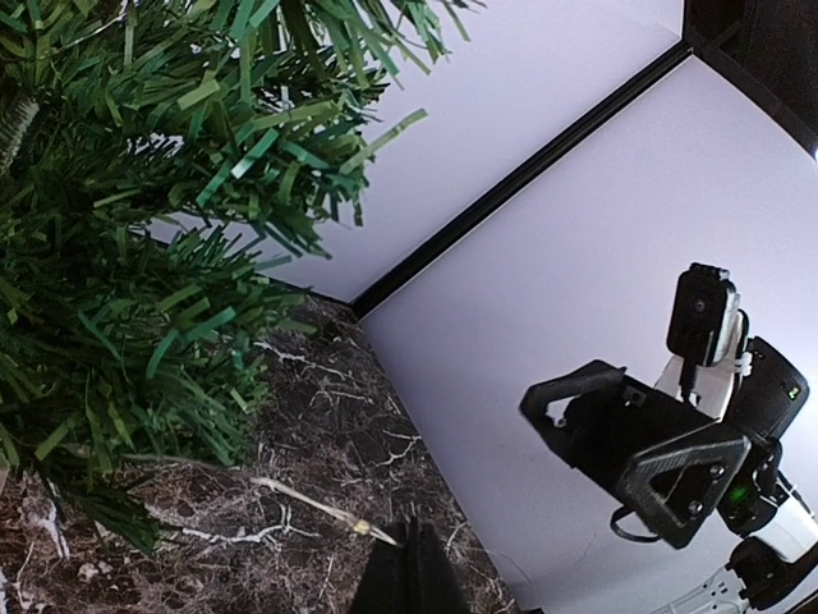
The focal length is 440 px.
Relative to my fingers, the tree seen at (223,111) is on my left.
